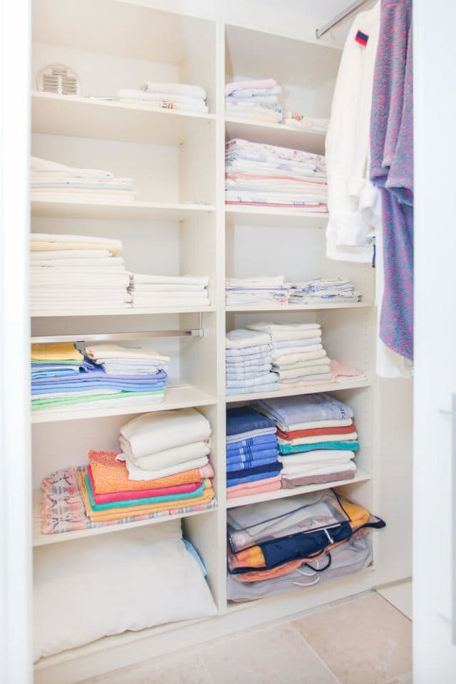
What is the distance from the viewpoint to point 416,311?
0.89 metres

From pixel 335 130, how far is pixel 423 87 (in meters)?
0.61

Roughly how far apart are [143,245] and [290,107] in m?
0.92

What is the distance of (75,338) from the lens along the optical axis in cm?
162

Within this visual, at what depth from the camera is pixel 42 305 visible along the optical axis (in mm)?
1563

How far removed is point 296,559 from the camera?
1.85m

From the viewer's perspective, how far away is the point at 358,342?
2.09m

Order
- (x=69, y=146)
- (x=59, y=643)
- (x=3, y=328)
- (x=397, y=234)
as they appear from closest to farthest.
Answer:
1. (x=3, y=328)
2. (x=397, y=234)
3. (x=59, y=643)
4. (x=69, y=146)

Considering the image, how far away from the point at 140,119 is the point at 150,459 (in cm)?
115

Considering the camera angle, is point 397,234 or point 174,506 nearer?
point 397,234

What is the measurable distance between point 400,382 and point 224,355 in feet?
2.52

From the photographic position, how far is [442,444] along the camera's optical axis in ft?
2.91

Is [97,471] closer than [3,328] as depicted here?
No

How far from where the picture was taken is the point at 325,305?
6.30 ft

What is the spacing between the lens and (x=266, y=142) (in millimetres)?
2045

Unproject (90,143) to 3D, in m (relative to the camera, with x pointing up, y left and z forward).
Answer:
(0.75, 0.52, 1.93)

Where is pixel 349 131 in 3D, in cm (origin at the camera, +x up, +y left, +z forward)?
(58, -34, 142)

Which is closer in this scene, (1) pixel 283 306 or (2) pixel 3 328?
(2) pixel 3 328

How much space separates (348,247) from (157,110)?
77 cm

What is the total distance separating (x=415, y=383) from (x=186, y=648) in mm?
1388

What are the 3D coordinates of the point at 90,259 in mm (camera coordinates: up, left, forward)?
(262, 436, 1625)

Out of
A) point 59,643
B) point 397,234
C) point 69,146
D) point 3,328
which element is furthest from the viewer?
point 69,146

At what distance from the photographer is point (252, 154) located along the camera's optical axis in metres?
1.84
